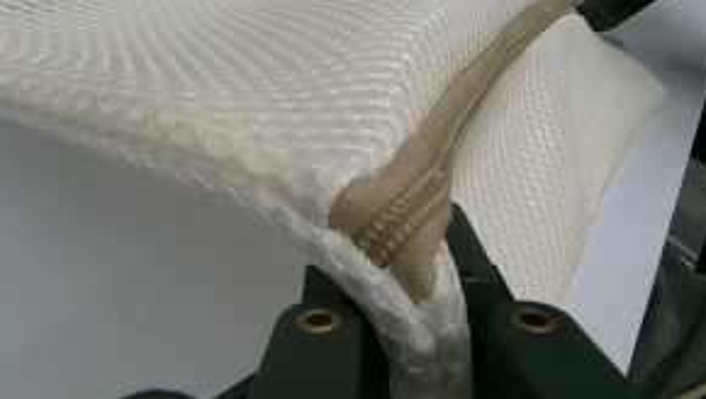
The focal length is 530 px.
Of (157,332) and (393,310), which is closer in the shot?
(393,310)

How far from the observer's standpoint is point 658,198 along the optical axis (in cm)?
24.7

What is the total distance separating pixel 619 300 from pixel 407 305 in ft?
0.525

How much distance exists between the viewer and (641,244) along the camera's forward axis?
0.226 m

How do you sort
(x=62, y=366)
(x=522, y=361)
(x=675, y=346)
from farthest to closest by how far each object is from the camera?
(x=675, y=346) → (x=62, y=366) → (x=522, y=361)

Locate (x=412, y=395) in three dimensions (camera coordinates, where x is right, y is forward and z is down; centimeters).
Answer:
(0.9, 7.8, 2.9)

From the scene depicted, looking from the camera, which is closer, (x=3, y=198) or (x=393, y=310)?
(x=393, y=310)

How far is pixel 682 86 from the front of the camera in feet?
1.037

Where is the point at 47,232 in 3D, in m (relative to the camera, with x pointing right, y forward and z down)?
(-0.089, 0.151, 0.010)

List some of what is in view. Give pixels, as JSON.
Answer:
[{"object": "mesh", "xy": [191, 49]}]

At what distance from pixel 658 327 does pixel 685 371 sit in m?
0.024

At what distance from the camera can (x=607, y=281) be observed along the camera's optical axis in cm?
20.9

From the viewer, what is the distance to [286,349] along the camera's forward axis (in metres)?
0.066

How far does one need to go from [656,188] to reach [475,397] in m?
0.217

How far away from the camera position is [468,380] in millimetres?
77

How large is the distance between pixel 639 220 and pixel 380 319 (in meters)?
0.199

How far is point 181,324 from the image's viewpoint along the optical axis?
147mm

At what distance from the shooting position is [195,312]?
0.151 meters
